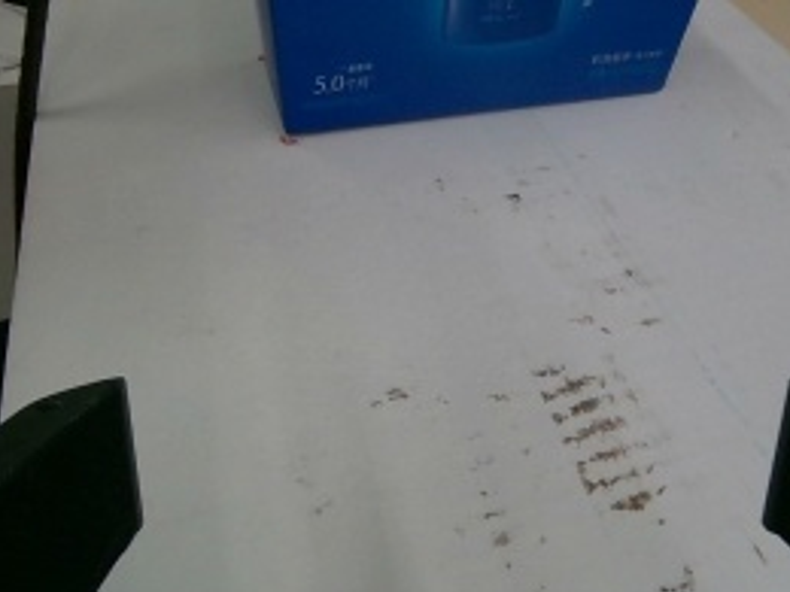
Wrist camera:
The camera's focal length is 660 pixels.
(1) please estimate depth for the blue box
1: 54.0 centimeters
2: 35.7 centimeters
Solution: 2
